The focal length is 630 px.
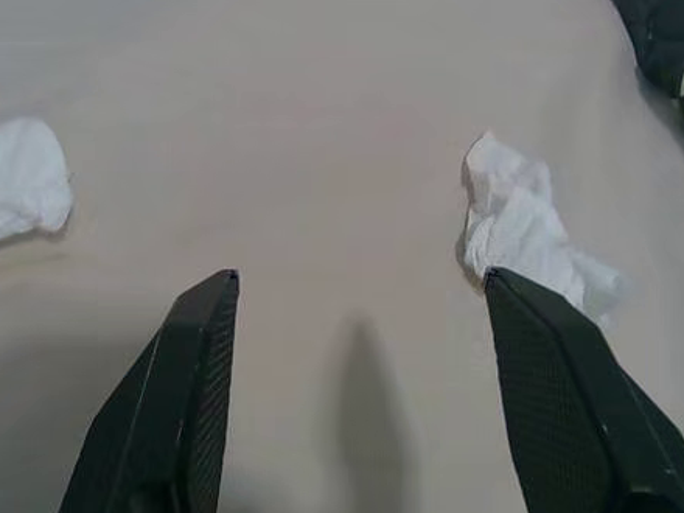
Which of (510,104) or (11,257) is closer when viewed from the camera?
(11,257)

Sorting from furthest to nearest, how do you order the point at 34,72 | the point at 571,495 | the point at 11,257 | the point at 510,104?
the point at 510,104 > the point at 34,72 > the point at 11,257 > the point at 571,495

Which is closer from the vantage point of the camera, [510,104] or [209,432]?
[209,432]

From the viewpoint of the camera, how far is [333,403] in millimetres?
151

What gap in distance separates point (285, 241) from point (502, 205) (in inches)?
2.76

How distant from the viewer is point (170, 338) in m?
0.082

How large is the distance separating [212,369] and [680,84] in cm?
24.5

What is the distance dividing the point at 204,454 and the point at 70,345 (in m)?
0.077

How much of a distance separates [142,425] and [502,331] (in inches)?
2.36

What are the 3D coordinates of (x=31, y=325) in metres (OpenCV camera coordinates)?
(-0.070, 0.016, 0.140)

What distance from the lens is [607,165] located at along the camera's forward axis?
0.228 meters

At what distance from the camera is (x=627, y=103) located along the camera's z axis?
0.255m

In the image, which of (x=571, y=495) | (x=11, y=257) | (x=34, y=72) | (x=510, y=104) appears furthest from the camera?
(x=510, y=104)

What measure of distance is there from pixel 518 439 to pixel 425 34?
18.5 centimetres

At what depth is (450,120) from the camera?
21.7cm

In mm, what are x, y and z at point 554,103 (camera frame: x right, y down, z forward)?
(79, -57, 240)

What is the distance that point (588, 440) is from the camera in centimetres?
7.5

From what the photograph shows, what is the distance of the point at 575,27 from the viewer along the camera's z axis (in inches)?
10.88

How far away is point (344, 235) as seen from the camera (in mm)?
178

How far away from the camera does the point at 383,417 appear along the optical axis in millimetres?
153

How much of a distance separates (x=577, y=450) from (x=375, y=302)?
0.310ft

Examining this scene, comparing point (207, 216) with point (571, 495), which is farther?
point (207, 216)

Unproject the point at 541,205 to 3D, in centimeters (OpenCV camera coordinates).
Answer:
(6.1, -1.6, 19.8)
